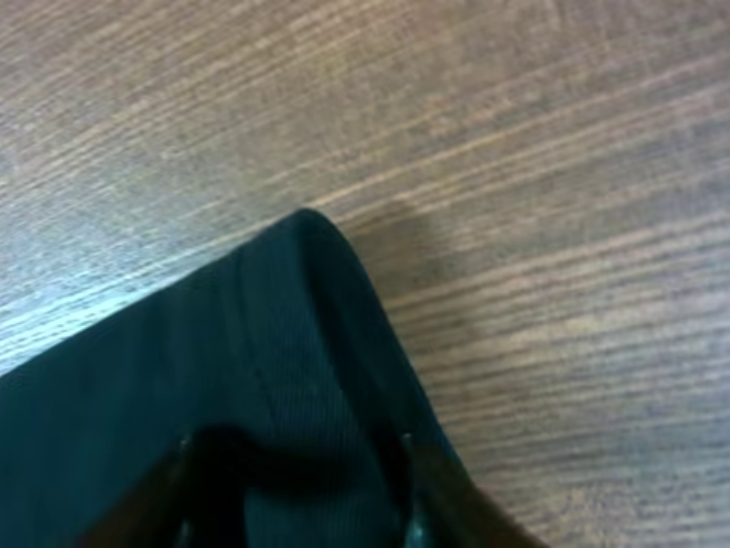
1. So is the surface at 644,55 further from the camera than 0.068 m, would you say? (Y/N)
Y
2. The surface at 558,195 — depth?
0.102 m
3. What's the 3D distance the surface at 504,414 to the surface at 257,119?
0.087 m
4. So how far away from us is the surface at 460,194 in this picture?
0.106 m
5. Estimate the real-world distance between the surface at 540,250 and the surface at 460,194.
0.020 m
